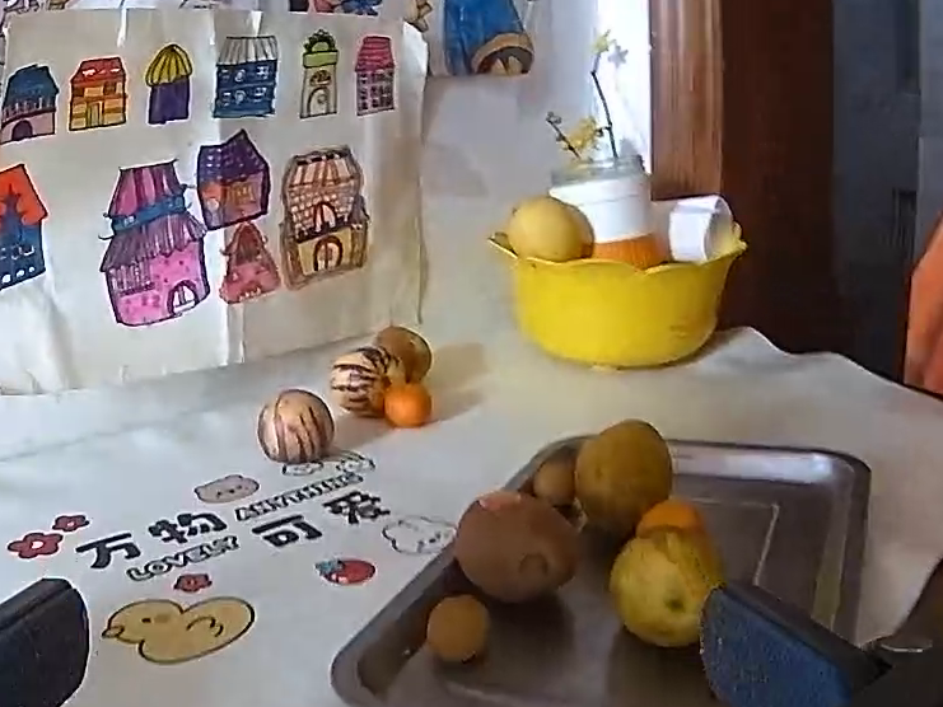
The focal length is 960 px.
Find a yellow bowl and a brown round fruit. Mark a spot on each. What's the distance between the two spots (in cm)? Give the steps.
Yellow bowl: pixel (598, 312), depth: about 71.6 cm
Brown round fruit: pixel (513, 547), depth: about 42.6 cm
Offset in the image plane: about 15.8 cm
Depth offset = 71.6 - 42.6 = 29.0 cm
Distance = sqrt(offset in the image plane^2 + depth offset^2) = sqrt(15.8^2 + 29.0^2) = 33.0 cm
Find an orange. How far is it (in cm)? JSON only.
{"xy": [407, 403], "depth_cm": 65.9}
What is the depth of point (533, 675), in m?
0.389
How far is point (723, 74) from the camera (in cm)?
78.2
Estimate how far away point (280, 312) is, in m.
0.719
